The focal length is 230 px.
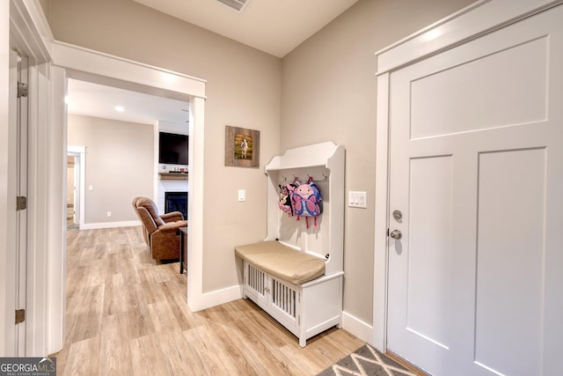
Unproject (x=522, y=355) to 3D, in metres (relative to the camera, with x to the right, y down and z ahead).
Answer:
(1.14, 0.79, 1.12)

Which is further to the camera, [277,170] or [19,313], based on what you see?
[277,170]

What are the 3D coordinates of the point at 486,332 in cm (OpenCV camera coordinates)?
(107, 75, 122)

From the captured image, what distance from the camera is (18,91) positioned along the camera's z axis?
55.1 inches

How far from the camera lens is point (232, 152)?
234cm

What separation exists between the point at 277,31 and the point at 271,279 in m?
2.26

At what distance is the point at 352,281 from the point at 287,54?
238 centimetres

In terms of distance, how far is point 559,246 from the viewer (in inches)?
40.2

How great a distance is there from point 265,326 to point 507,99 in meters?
2.17

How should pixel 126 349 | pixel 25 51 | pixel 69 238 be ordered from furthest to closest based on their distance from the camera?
pixel 69 238, pixel 126 349, pixel 25 51

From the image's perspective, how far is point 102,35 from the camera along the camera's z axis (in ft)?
5.74

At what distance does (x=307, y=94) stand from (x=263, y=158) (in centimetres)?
79

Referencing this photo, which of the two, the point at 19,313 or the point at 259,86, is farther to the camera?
the point at 259,86

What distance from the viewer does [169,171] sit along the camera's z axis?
6.15 meters

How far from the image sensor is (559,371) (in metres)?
1.03

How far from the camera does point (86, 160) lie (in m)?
5.79

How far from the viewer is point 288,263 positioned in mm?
1901

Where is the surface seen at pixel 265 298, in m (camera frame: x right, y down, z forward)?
(-0.14, 0.99, 2.09)

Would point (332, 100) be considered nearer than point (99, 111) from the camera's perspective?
Yes

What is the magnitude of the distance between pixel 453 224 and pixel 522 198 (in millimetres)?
323

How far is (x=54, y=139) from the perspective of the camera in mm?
1565

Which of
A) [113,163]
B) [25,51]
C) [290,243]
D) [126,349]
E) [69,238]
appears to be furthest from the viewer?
[113,163]

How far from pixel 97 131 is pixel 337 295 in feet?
22.4
